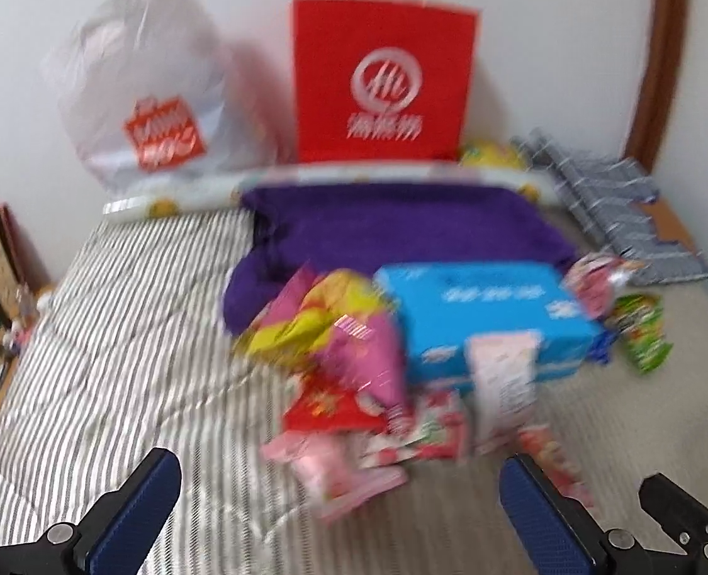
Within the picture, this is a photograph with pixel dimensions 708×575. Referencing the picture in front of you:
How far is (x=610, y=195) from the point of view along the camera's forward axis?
52.2cm

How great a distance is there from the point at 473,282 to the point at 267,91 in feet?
1.459

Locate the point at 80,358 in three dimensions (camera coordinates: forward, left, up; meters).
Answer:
(0.273, 0.238, -0.053)

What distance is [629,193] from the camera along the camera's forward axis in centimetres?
53.8

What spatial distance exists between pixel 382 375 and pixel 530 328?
11.7cm

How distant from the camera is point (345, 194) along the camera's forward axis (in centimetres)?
46.2

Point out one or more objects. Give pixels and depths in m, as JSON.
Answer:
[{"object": "white plastic bag", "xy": [149, 92], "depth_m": 0.362}, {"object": "red packet", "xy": [325, 412], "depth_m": 0.210}, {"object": "green packet", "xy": [640, 325], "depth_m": 0.291}, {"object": "purple cloth", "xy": [394, 224], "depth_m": 0.442}, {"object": "pink packet", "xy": [369, 356], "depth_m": 0.193}, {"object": "blue box", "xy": [489, 311], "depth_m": 0.247}]

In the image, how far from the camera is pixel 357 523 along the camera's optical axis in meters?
0.188

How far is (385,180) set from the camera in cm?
46.8

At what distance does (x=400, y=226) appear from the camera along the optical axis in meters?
0.442

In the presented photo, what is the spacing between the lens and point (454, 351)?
0.739ft

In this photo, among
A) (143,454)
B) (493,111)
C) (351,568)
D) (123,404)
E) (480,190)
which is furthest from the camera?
(493,111)

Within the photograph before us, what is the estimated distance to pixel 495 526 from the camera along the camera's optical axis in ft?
0.611

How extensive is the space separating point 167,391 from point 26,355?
0.576ft

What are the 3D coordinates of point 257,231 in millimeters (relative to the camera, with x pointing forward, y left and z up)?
(380, 96, 58)

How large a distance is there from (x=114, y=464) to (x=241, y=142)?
390 mm

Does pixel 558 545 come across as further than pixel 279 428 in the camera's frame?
No

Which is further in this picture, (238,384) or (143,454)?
(238,384)
